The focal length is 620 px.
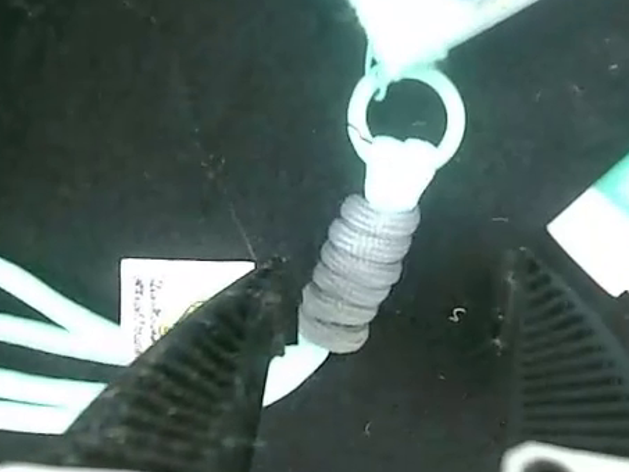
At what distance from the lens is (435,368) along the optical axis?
0.16m

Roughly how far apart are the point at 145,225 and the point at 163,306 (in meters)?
0.02

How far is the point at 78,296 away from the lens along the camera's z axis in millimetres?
158

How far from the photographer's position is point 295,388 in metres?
0.16

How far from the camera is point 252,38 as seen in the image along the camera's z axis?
13.4cm

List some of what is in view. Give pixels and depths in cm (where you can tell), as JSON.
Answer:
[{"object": "ring", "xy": [453, 124]}, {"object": "small white tag", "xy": [183, 286], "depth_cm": 15.3}]

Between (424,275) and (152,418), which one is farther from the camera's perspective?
(424,275)

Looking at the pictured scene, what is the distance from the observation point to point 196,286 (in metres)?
0.15

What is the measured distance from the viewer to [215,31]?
0.13 m

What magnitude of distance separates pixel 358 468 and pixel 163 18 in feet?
0.40

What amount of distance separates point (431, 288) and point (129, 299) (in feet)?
0.24

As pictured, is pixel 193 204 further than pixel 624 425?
Yes

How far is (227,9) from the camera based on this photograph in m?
0.13

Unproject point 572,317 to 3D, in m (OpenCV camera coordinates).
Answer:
(0.045, 0.014, 0.106)

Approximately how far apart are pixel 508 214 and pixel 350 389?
6.0cm

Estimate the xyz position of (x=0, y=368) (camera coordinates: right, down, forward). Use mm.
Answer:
(-77, 32, 164)

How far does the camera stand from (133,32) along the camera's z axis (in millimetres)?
135
